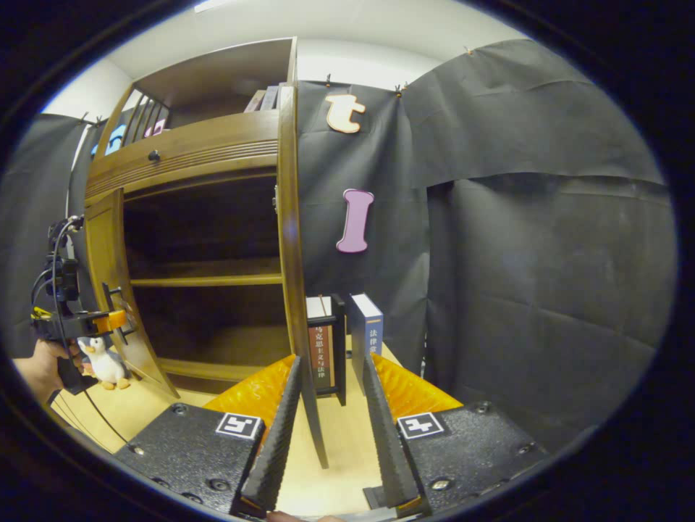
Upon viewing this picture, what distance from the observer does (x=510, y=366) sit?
51.2 cm

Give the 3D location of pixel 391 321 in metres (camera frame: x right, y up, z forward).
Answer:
(0.193, -0.296, 0.961)

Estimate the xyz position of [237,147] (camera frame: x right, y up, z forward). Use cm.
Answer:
(-17.2, 20.8, 29.8)

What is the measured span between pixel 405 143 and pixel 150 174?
37.96 inches

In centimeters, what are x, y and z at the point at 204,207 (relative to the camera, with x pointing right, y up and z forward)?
(-43.2, 18.9, 59.0)

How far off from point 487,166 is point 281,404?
0.739 metres

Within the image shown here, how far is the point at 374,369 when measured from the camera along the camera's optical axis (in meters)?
0.116

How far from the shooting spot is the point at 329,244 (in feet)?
2.836

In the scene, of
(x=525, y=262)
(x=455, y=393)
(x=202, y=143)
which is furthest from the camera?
(x=455, y=393)

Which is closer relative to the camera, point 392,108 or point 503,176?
point 503,176

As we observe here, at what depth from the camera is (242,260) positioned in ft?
1.888

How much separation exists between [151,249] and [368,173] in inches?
33.90

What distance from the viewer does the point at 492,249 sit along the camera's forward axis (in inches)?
23.50

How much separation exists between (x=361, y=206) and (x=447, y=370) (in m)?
0.834

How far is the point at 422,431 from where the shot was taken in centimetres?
5.4

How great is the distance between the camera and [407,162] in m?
0.896

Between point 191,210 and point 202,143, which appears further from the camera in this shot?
point 191,210

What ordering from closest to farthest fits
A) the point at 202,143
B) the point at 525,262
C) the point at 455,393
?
1. the point at 202,143
2. the point at 525,262
3. the point at 455,393

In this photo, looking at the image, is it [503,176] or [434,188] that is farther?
[434,188]

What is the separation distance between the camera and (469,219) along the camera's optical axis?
0.668 m

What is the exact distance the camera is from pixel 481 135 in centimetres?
51.3

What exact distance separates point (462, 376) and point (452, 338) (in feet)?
0.608

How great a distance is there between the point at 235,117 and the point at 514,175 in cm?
67.1
